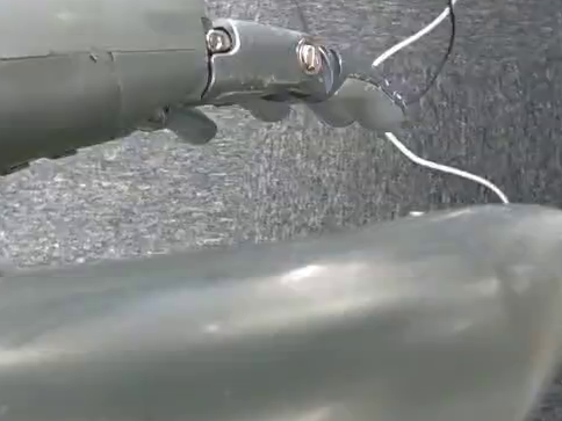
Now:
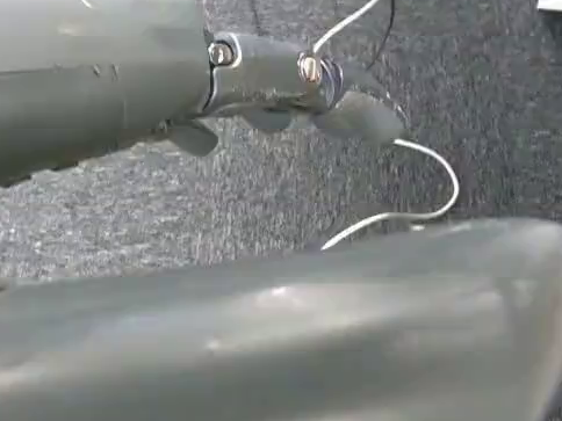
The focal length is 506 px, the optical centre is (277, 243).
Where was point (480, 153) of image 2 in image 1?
[539, 185]
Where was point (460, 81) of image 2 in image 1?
[520, 108]
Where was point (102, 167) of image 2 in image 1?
[147, 185]
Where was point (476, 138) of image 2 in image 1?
[535, 169]
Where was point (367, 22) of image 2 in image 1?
[423, 45]
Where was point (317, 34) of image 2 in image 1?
[370, 55]
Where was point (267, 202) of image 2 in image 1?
[312, 228]
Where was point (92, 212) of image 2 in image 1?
[135, 230]
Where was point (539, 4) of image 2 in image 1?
out of view
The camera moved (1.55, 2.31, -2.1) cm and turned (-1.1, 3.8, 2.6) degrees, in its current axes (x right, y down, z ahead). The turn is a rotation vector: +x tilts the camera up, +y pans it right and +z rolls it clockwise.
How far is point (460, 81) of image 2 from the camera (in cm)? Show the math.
Match in image 1: (520, 108)
Lens distortion: small
Corrected for the turn = (520, 108) rotated by (1.1, -3.8, -2.6) degrees = (475, 92)
Disparity in x = 475 - 460 = 15 px
Pixels from centre = 475 - 277 = 198 px
Depth = (focal length * move right - pixels from centre * move ahead) / disparity = (506 * 1.55 - 198 * (-2.1)) / 15 = (784.3 - (-415.8)) / 15 = 1200.1 / 15 = 80.0 cm
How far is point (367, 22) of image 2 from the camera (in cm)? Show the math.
Match in image 1: (423, 45)
Lens distortion: small
Corrected for the turn = (423, 45) rotated by (1.1, -3.8, -2.6) degrees = (379, 31)
Disparity in x = 379 - 367 = 12 px
Pixels from centre = 379 - 277 = 102 px
Depth = (focal length * move right - pixels from centre * move ahead) / disparity = (506 * 1.55 - 102 * (-2.1)) / 12 = (784.3 - (-214.2)) / 12 = 998.5 / 12 = 83.2 cm
